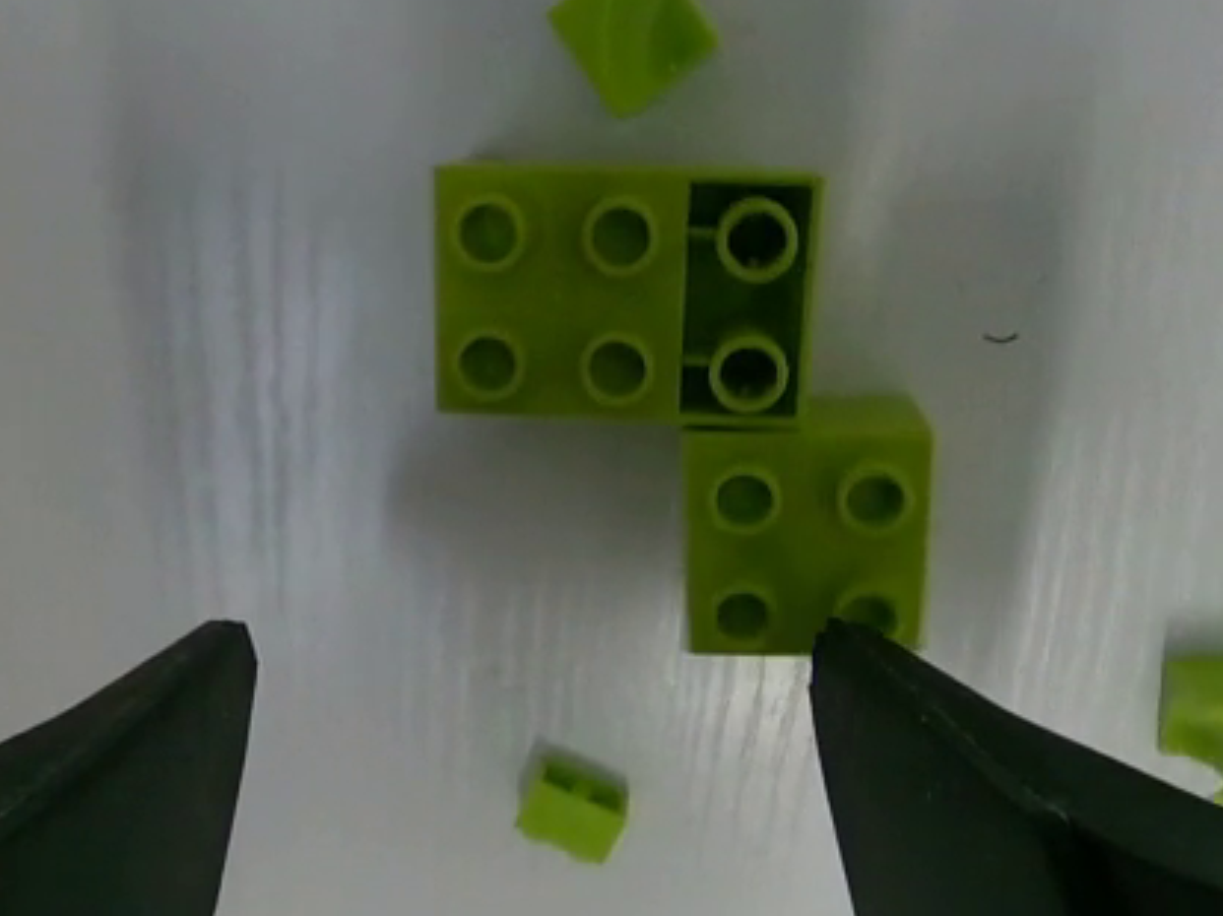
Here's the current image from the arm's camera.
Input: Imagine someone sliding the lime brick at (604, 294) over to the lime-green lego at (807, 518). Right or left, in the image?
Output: Right.
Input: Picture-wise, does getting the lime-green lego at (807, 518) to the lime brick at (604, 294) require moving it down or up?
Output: Up.
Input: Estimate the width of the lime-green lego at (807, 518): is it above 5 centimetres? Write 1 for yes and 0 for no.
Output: 0
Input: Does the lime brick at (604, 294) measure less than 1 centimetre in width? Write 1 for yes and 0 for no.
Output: 0
